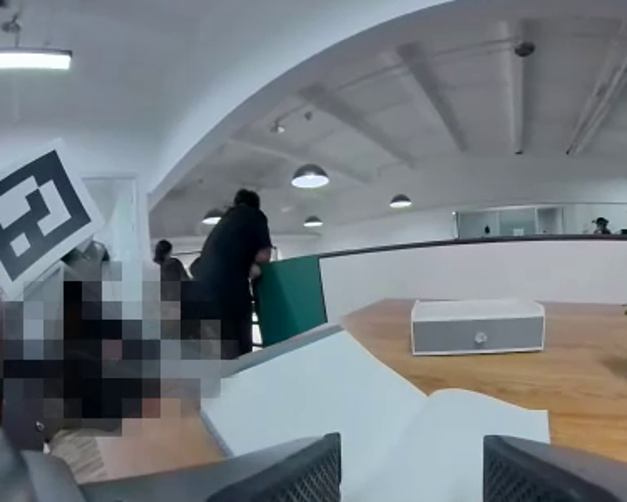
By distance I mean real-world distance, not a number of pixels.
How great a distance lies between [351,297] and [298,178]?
2.84m

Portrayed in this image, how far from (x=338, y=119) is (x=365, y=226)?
8.599 ft

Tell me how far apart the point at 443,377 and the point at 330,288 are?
3.271 feet

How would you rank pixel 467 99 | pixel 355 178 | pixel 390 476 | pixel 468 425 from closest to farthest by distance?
pixel 390 476 < pixel 468 425 < pixel 467 99 < pixel 355 178

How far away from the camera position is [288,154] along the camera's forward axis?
16.118ft

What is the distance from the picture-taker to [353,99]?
12.693 ft

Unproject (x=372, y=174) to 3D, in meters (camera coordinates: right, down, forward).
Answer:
(1.305, -1.848, 6.022)

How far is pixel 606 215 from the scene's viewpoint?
2.92 m

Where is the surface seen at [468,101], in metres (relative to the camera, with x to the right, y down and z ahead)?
(2.322, -2.666, 3.548)

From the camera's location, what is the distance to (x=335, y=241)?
6286 mm

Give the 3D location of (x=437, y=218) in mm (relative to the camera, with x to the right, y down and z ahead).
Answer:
(2682, -831, 5261)

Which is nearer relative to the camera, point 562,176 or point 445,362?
point 445,362

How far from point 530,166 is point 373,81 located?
3.64m

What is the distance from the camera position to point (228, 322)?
156.3cm

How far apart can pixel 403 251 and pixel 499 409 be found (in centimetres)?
86.2

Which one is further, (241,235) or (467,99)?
(467,99)

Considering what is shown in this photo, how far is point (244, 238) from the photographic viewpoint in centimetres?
168.6

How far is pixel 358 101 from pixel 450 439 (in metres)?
4.57

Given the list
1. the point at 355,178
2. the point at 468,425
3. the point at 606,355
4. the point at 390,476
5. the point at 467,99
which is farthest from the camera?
the point at 355,178

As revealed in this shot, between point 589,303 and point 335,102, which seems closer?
point 589,303

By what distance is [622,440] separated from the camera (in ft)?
0.23

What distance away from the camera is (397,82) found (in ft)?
11.21

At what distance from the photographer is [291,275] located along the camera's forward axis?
1.55 meters
